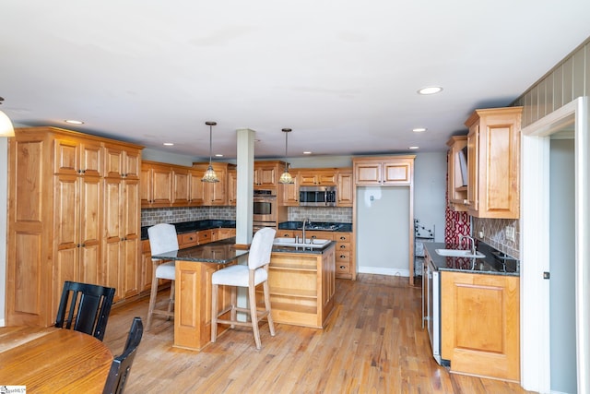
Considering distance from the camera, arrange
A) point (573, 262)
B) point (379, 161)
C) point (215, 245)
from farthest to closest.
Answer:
point (379, 161), point (215, 245), point (573, 262)

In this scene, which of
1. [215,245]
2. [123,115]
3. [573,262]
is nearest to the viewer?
[573,262]

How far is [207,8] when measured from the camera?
141cm

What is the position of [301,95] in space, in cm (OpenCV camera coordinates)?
(6, -82, 263)

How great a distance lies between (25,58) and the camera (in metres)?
1.93

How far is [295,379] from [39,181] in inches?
131

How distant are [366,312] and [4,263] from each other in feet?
14.0

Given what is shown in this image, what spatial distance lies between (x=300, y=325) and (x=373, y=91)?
8.72 feet

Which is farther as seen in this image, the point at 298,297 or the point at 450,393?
the point at 298,297

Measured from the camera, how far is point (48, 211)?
3.47 metres

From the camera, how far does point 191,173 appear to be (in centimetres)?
602

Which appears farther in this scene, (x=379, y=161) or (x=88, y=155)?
(x=379, y=161)

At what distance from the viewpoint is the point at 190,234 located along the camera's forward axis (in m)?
5.68

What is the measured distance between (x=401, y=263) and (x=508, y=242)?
128 inches

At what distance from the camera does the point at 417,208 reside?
6.02 meters

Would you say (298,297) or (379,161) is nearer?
(298,297)

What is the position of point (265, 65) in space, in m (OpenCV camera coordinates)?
(-0.19, -0.82, 2.03)

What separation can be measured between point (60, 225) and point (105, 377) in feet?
9.57

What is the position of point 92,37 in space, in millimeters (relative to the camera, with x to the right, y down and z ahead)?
(-1041, -821, 1669)

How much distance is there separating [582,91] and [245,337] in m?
3.39

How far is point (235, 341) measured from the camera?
10.9 ft

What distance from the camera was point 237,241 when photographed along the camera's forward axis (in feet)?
12.7

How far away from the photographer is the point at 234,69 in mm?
2100
